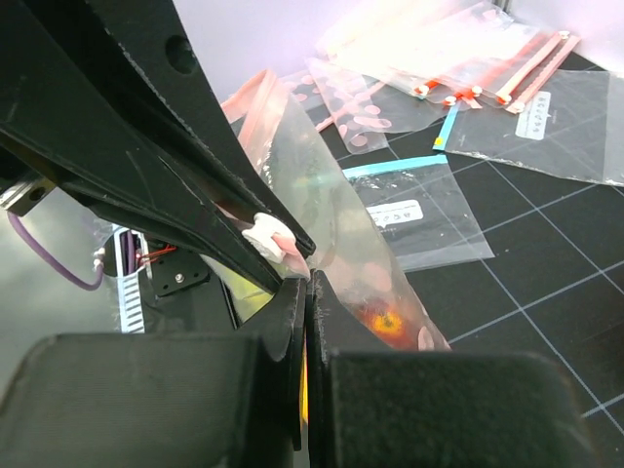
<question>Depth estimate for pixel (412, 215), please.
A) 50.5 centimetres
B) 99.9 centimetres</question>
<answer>A</answer>
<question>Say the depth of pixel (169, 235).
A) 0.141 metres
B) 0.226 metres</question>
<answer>A</answer>
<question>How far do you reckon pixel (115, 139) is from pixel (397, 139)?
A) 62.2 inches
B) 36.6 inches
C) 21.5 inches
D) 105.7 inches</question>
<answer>C</answer>
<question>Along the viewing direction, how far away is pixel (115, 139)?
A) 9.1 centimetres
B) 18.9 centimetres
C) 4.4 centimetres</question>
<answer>A</answer>
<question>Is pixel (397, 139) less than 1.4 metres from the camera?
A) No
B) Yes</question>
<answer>B</answer>
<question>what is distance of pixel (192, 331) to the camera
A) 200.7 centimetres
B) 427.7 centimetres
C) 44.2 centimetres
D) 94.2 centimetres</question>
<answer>C</answer>
